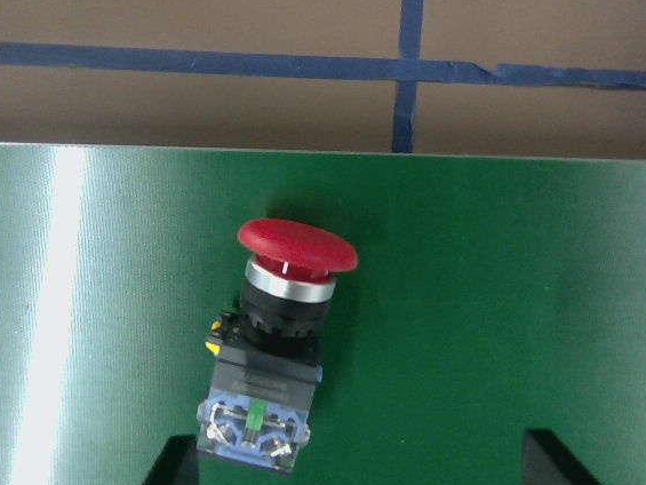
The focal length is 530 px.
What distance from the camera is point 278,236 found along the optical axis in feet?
0.568

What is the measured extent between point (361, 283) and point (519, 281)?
2.27 inches

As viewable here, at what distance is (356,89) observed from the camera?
0.253 m

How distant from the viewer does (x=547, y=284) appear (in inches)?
7.69

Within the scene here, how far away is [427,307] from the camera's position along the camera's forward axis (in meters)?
0.195

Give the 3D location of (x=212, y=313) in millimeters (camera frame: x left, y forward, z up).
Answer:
(41, 193, -26)

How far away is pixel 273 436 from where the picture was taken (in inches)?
6.92

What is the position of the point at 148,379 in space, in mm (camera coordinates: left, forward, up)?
(65, 195, -51)

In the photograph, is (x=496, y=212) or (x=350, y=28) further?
(x=350, y=28)

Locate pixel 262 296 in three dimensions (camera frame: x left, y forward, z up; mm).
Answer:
(20, 175, -18)

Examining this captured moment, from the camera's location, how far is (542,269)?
0.195m

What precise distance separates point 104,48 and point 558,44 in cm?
21.2

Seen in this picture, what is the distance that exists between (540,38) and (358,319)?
16.2 centimetres

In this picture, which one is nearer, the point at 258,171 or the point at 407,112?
the point at 258,171

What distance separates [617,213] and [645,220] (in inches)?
0.42

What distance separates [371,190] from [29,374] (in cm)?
14.2

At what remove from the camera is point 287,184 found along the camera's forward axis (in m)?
0.189

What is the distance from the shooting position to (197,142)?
0.254 m

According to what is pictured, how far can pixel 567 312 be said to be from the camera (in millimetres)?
196

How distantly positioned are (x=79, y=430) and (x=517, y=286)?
17.1cm
